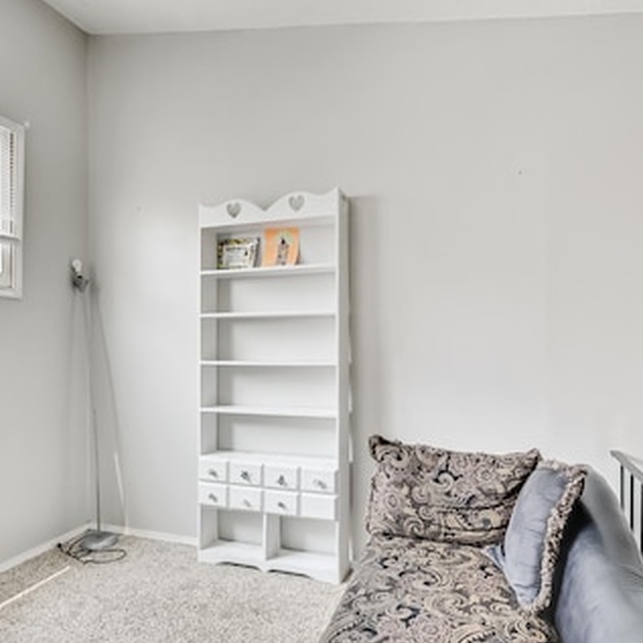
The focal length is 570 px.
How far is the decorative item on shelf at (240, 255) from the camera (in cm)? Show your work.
Opposite edges: (216, 253), (258, 253)
Physical size ≈ 22.7 cm
Size in pixels = 258 - 216 = 42 px
Distance from the camera = focal length × physical size / size in pixels = 570 × 22.7 / 42 = 308.1 cm
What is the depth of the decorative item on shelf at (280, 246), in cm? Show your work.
Opposite edges: (280, 226), (280, 266)
Physical size ≈ 20.8 cm
Size in pixels = 266 - 226 = 40 px
Distance from the camera = focal length × physical size / size in pixels = 570 × 20.8 / 40 = 296.4 cm
